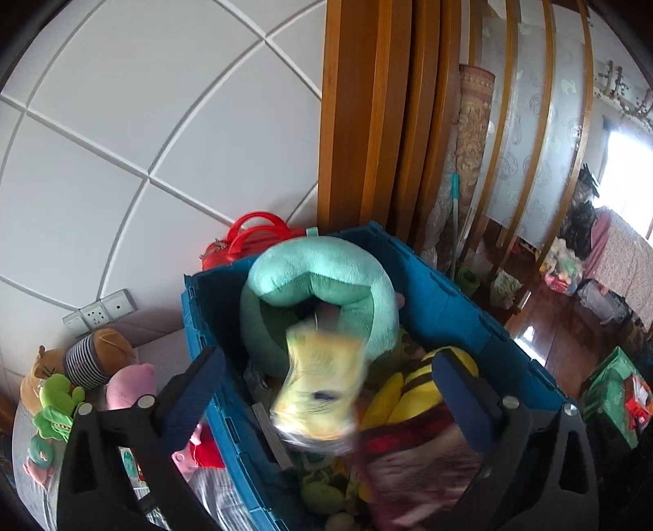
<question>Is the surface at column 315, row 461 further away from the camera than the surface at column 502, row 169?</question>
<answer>No</answer>
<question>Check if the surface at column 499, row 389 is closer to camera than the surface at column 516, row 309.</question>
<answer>Yes</answer>
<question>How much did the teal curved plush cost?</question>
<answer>Can't tell the price from a photo.</answer>
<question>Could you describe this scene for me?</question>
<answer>A blue crate full of soft toys and other items sits against a white tiled wall, with more plush toys on a surface to the left. Tall wooden slats stand behind it, and beyond them is a cluttered room with a shiny brown floor and a bright window. Dark gripper parts show along the bottom of the view.</answer>
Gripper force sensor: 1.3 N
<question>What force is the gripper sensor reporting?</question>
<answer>The gripper force sensor reports 1.3 N.</answer>
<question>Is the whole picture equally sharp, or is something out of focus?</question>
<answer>The yellowish packet near the middle looks blurry.</answer>
